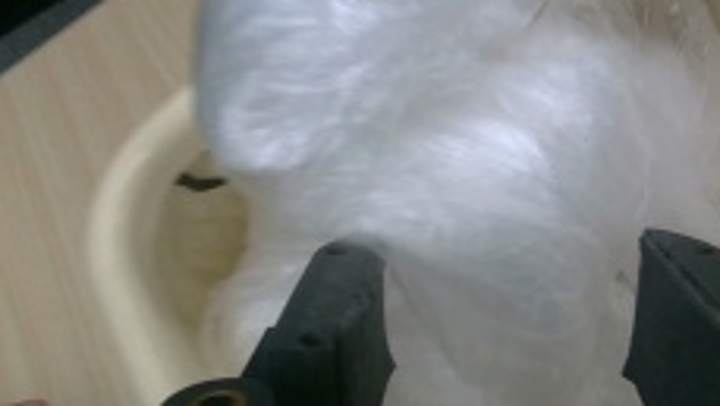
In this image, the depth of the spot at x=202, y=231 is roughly 16.1 cm.
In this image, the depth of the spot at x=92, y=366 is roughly 31.2 cm.
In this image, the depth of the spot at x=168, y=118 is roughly 14.3 cm.
